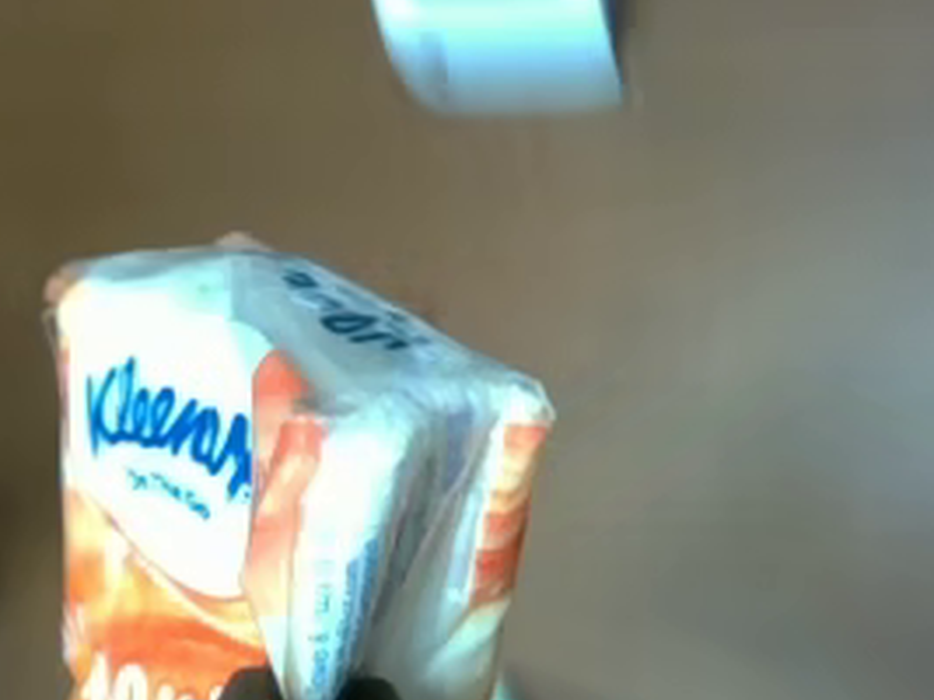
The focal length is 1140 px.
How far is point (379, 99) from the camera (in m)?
0.496
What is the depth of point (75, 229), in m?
0.566
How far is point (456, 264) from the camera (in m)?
0.466
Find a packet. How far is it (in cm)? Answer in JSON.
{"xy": [302, 442], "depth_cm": 8.6}
